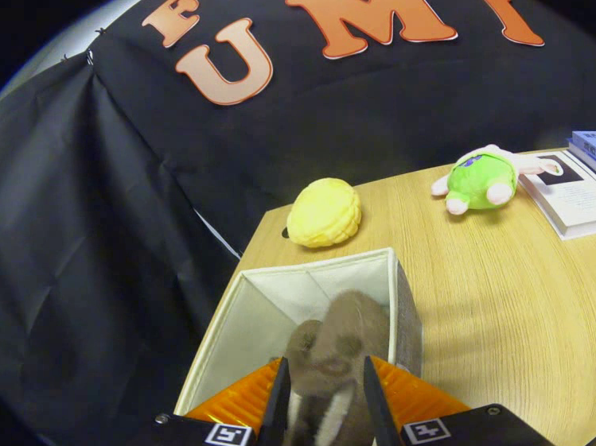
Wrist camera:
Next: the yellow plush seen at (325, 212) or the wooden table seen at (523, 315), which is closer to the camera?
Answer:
The wooden table is closer to the camera.
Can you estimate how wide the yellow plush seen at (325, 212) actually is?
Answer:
Around 5.5 in, I'd say.
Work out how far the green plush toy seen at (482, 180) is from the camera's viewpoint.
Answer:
Estimated at 13.4 in.
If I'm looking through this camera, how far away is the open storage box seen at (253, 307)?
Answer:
12.2 in.
